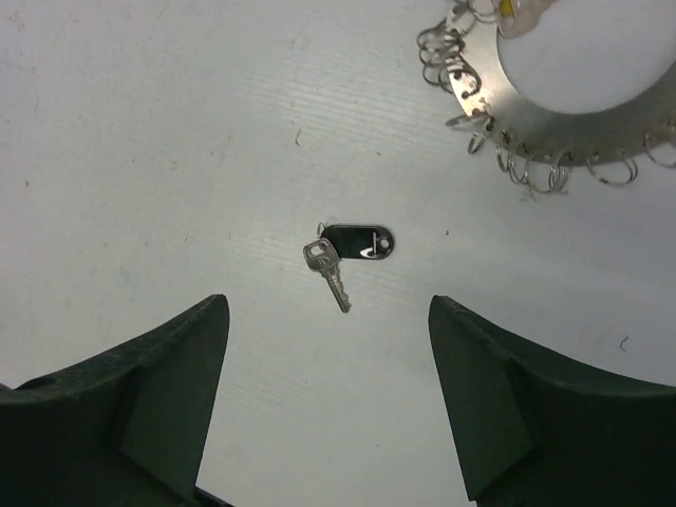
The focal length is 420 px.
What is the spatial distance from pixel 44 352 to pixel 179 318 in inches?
14.48

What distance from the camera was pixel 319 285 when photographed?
0.936 feet

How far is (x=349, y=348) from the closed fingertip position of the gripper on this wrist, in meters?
0.15

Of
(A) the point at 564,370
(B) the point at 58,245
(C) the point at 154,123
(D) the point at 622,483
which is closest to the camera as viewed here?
(D) the point at 622,483

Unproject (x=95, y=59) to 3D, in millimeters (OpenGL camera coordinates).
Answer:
(-178, 143, -305)

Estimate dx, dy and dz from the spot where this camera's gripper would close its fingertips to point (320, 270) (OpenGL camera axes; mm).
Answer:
(-7, 6, -132)

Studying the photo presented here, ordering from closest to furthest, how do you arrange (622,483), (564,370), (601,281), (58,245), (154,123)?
(622,483)
(564,370)
(601,281)
(154,123)
(58,245)

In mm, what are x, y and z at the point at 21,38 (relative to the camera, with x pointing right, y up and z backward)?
(-246, 167, -322)

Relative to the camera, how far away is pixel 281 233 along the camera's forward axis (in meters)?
0.29

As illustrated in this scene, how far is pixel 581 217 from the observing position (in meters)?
0.23

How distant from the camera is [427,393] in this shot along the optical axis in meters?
0.28

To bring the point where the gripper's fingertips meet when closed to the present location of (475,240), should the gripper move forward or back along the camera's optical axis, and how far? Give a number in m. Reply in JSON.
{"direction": "forward", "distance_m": 0.097}

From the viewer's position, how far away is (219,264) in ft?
1.01

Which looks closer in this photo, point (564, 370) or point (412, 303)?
point (564, 370)

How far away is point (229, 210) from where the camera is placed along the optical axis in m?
0.29

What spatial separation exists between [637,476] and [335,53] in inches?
9.83

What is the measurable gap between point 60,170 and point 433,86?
0.30m

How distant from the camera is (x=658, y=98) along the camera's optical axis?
0.664 feet

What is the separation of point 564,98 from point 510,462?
0.20m

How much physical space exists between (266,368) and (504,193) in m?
0.21

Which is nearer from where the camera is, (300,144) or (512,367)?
(512,367)

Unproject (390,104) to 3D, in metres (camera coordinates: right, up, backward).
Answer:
(0.032, 0.088, -0.246)

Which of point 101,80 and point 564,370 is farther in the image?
point 101,80

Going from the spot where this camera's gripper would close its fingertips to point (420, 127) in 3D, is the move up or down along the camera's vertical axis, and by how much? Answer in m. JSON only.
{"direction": "up", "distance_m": 0.092}

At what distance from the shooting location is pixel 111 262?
0.34 metres

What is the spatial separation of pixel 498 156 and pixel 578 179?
1.71 inches

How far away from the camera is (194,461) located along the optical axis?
11.4 centimetres
